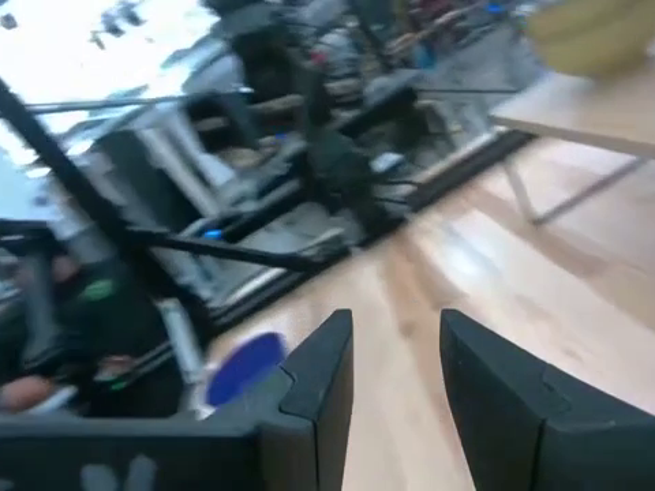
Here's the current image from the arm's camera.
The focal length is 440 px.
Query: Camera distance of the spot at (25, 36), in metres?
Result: 3.770 m
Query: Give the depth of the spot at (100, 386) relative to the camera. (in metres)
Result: 0.839 m
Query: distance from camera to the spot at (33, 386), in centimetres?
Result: 81.9 cm
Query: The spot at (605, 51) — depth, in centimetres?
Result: 32.5 cm
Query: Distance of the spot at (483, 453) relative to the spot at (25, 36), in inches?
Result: 189.0 in
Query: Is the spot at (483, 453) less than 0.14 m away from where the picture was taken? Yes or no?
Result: Yes
